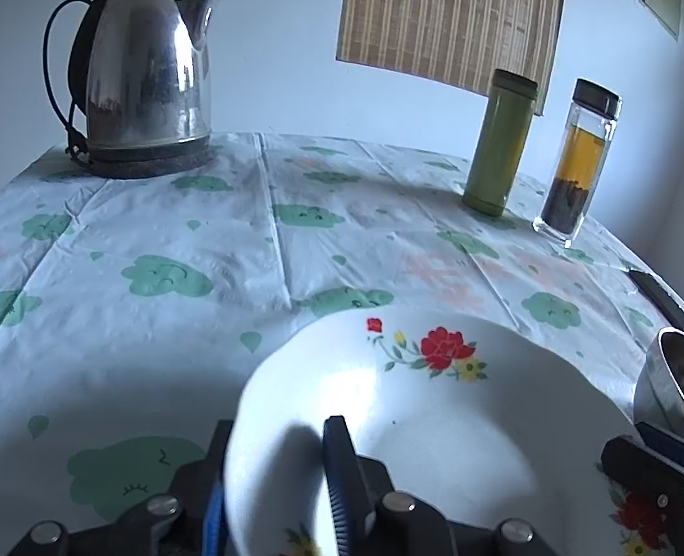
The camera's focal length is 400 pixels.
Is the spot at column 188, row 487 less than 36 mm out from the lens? no
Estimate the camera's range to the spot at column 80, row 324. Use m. ~0.185 m
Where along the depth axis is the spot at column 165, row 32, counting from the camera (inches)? ~13.1 in
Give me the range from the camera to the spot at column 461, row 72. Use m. ~1.680 m
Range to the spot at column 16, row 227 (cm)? ~26.2 cm
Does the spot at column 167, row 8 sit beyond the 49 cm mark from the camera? no
